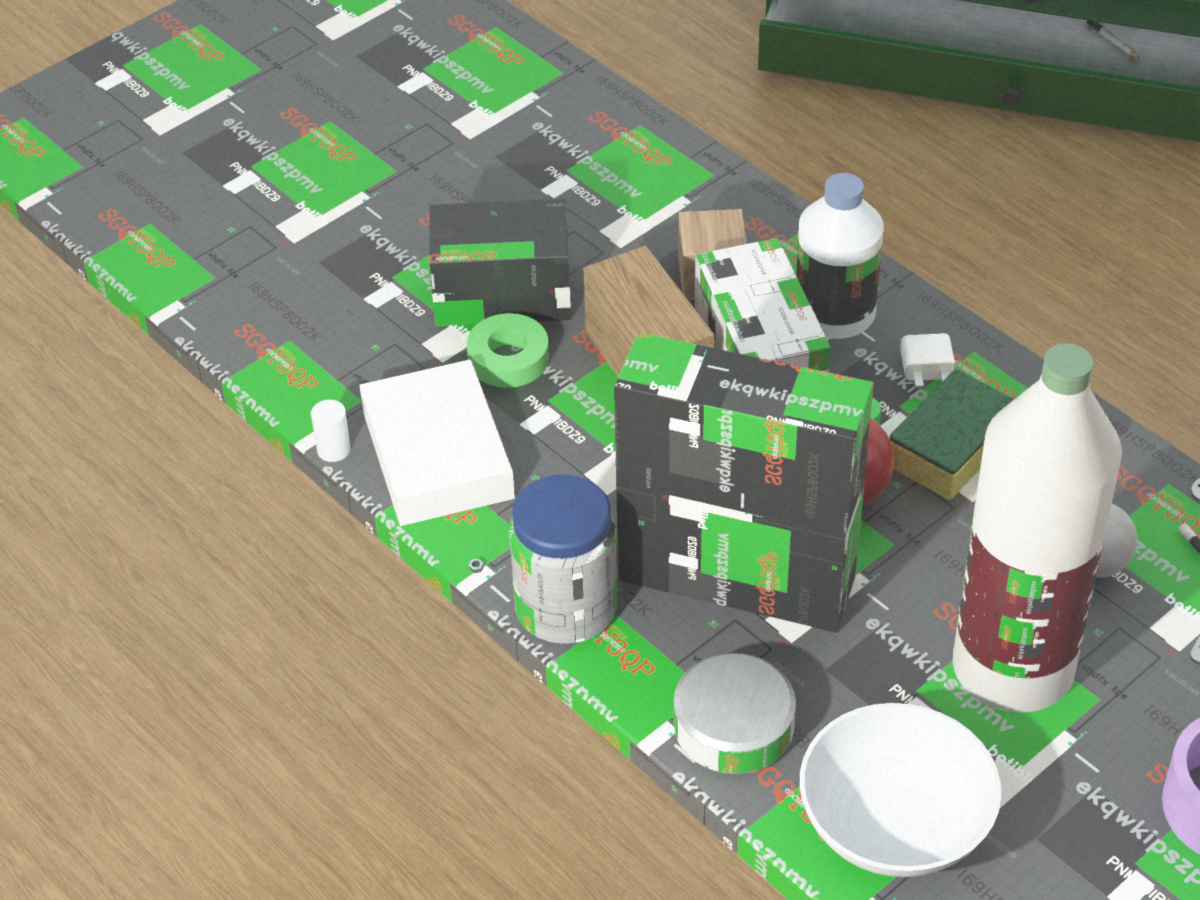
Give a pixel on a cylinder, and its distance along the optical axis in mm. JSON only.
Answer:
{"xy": [330, 430], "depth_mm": 1819}

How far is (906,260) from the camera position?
314.7cm

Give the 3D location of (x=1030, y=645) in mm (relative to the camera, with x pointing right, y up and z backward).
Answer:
(295, -134, -1613)

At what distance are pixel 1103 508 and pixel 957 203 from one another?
174.2 centimetres

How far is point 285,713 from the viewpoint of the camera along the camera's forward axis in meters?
2.664

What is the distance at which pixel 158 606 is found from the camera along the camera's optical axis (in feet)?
9.096

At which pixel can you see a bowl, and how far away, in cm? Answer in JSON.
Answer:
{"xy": [900, 789], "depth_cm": 162.3}

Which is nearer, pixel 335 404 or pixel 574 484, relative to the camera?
pixel 574 484

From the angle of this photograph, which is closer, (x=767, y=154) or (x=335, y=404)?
(x=335, y=404)

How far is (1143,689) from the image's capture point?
1.682 m

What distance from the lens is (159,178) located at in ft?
6.817

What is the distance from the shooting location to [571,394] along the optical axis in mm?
1890

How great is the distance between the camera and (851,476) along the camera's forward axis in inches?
62.82

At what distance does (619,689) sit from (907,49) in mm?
1821

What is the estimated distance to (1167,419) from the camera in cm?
294.3

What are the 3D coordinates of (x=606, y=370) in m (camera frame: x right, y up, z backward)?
(0.005, 0.064, -1.907)

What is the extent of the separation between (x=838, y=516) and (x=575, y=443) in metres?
0.296

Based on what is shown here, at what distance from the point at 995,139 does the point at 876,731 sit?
1.834m

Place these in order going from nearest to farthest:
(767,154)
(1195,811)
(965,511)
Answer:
(1195,811) < (965,511) < (767,154)
